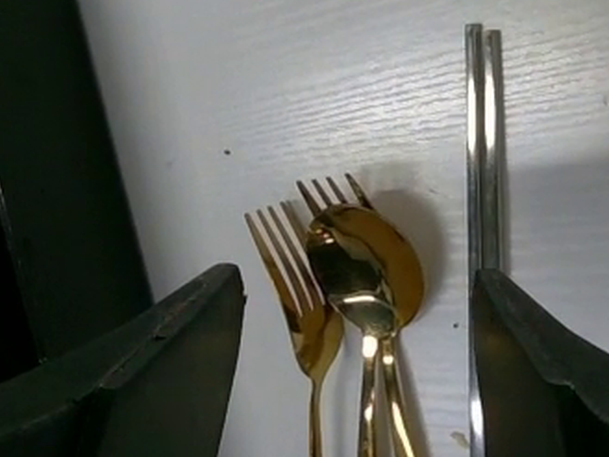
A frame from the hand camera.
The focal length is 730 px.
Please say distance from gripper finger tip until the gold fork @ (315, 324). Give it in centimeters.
9.1
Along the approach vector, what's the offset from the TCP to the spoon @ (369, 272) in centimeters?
3.5
